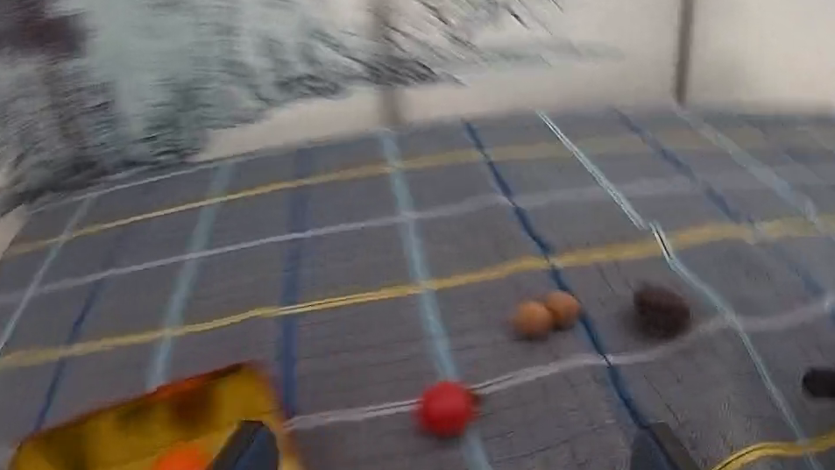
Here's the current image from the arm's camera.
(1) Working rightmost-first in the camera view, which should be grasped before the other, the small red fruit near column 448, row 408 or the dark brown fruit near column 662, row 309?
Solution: the dark brown fruit
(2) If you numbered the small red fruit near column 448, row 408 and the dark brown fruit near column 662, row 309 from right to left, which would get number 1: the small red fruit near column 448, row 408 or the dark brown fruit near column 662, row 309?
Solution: the dark brown fruit
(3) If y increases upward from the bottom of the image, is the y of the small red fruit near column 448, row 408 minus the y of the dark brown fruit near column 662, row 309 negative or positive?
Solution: negative
